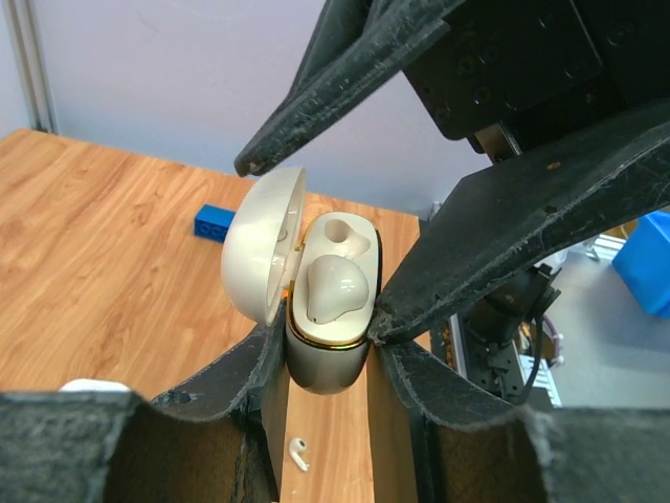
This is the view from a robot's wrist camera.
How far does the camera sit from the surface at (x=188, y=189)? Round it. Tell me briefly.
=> Somewhere near 73 cm.
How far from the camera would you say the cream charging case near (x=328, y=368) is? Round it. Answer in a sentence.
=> It's roughly 11 cm from the lens.
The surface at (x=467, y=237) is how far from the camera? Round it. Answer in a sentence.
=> Its depth is about 11 cm.
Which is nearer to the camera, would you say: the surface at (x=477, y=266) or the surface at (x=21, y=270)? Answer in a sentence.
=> The surface at (x=477, y=266) is nearer the lens.
